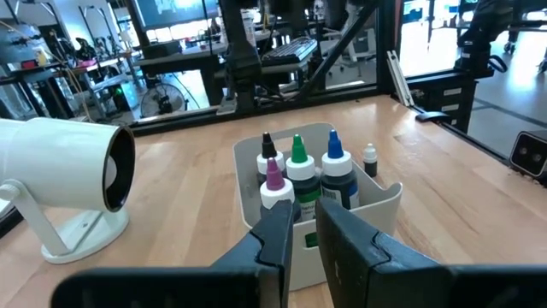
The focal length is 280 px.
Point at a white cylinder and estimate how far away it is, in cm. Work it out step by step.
Pixel: (57, 151)
Edges: (61, 206), (69, 121)
Span in the image = √((69 − 61)² + (206 − 121)²) = 85 px
Real span ≈ 9.7 cm
Depth = focal length × real span / span in the image = 280 × 9.7 / 85 = 32.0 cm
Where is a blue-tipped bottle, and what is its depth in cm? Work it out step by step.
Pixel: (338, 178)
Edges: (323, 171), (352, 168)
Span in the image = √((352 − 323)² + (171 − 168)²) = 29 px
Real span ≈ 2.7 cm
Depth = focal length × real span / span in the image = 280 × 2.7 / 29 = 26.1 cm
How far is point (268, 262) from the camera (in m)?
0.060
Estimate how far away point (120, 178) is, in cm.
37.6
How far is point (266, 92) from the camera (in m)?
0.764
